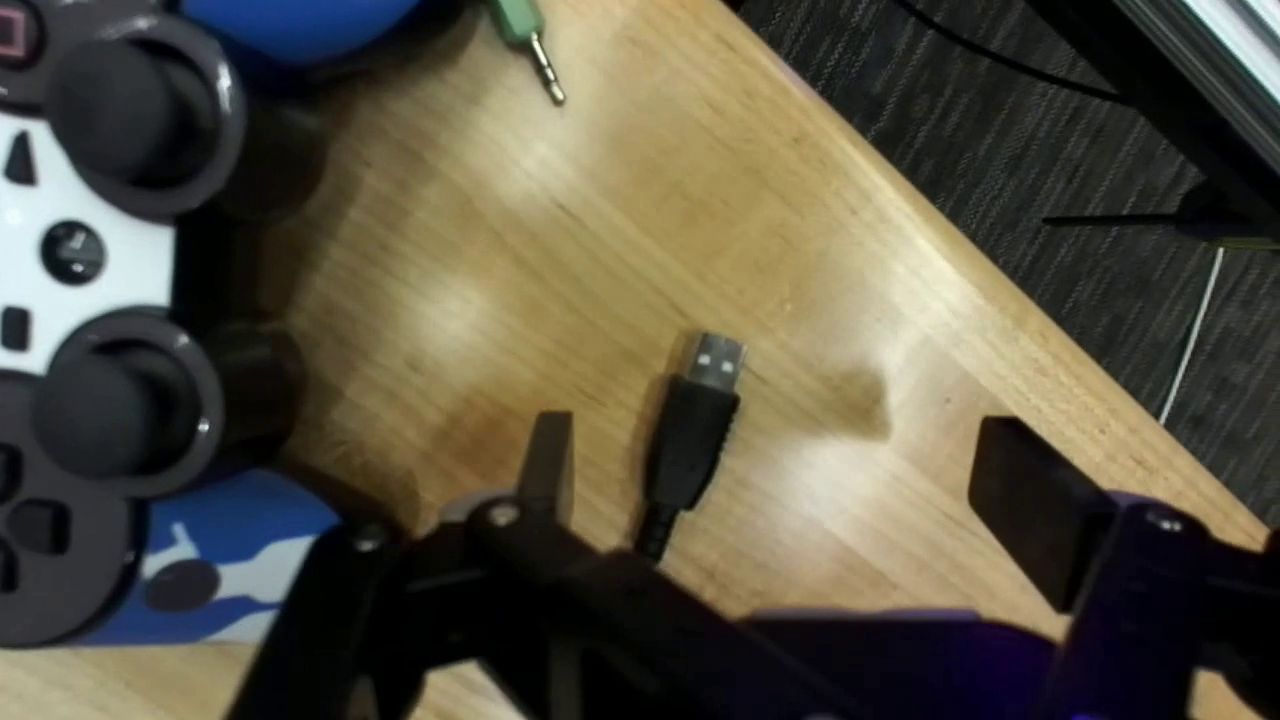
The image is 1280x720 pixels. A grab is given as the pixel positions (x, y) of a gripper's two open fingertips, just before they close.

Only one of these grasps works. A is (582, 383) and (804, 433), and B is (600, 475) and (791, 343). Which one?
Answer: A

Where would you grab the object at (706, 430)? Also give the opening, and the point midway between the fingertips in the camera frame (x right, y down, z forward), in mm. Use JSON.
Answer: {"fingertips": [[608, 415], [756, 464]], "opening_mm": 39, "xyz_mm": [10, 20, 178]}

